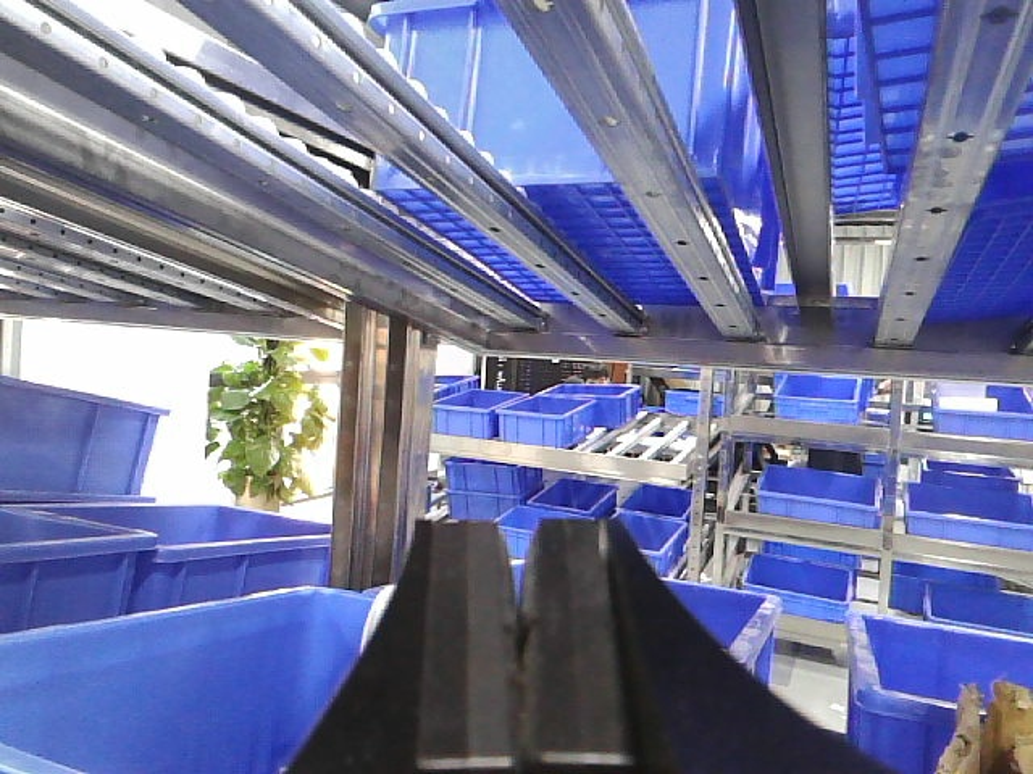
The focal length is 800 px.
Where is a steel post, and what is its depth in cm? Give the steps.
Pixel: (380, 436)
Edge pixels: (337, 444), (426, 451)
Apparent span = √((426 − 337)² + (451 − 444)²) = 89 px
Physical span ≈ 11.5 cm
Depth = focal length × physical span ÷ apparent span = 800 × 11.5 ÷ 89 = 103.4 cm
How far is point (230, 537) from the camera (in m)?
1.26
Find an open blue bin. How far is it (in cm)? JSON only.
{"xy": [179, 678], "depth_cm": 59.1}
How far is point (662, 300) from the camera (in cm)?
99.1
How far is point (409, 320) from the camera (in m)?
0.96
